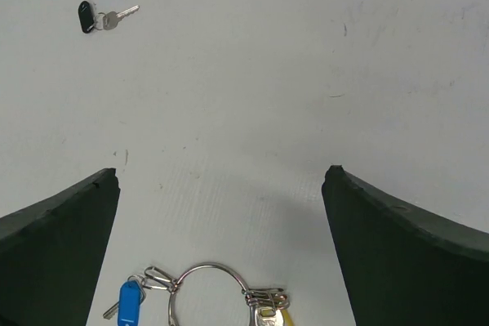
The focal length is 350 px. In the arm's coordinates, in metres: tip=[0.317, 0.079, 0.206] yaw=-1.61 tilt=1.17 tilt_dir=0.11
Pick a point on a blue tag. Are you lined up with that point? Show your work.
Blue tag: pixel (130, 291)
Where the gripper would land if it went straight down: (291, 203)
Offset right in the picture: about -0.164 m
Offset up in the picture: about -0.083 m
Picture right, in the arm's axes = (cos(yaw), sin(yaw)) = (cos(-1.61), sin(-1.61)) = (-0.039, -0.999)
Picture up, in the arm's axes = (-sin(yaw), cos(yaw)) = (0.999, -0.039)
Move = offset right * picture right + offset up * picture up = -0.164 * (-0.039, -0.999) + (-0.083) * (0.999, -0.039) = (-0.077, 0.167) m
New position = tip + move = (0.317, 0.079) + (-0.077, 0.167) = (0.240, 0.246) m
Length of the move = sqrt((-0.077)^2 + 0.167^2) = 0.184 m
Lined up (within 0.02 m)? 0.184 >= 0.02, so no
